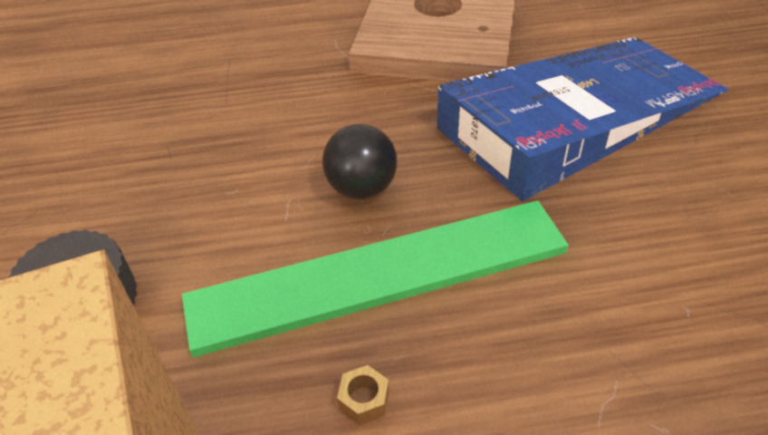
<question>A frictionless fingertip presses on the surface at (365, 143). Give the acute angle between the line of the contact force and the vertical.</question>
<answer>About 24 deg.</answer>
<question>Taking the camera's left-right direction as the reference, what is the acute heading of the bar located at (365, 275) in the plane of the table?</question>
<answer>About 18 deg.</answer>
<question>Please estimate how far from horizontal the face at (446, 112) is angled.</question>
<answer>About 90 deg.</answer>
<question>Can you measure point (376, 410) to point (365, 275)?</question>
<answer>About 7 cm.</answer>
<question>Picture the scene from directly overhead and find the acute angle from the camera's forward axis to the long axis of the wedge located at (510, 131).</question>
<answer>About 59 deg.</answer>
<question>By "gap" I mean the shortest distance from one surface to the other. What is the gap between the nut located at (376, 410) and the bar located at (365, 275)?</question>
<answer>About 3 cm.</answer>
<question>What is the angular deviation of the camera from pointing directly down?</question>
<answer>About 44 deg.</answer>
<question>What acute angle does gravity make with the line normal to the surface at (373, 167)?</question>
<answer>About 61 deg.</answer>
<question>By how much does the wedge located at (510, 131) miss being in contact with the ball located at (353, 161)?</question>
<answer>About 4 cm.</answer>
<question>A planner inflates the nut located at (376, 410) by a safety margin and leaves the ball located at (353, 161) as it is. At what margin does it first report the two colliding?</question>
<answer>About 10 cm.</answer>
